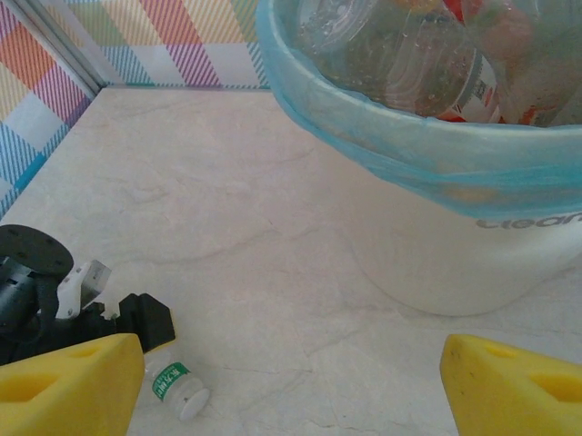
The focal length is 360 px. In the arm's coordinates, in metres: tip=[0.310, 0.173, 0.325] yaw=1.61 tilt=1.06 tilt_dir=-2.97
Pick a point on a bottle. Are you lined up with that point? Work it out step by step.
Bottle: at (176, 388)
Spot straight below the gripper: (364, 426)
Offset right in the image ≈ -0.184 m
Offset up in the image ≈ 0.035 m
Image right, in the arm's axes = (cos(yaw), sin(yaw)) = (cos(1.61), sin(1.61)) = (-0.039, 0.999)
Image up, in the arm's axes = (-sin(yaw), cos(yaw)) = (-0.999, -0.039)
Move = offset right * image right + offset up * image up = -0.184 * (-0.039, 0.999) + 0.035 * (-0.999, -0.039) = (-0.028, -0.185) m
New position = tip + move = (0.310, 0.173) + (-0.028, -0.185) = (0.282, -0.012) m
Distance to move = sqrt((-0.028)^2 + (-0.185)^2) = 0.187 m
Lined up (within 0.02 m)? 0.187 >= 0.02, so no
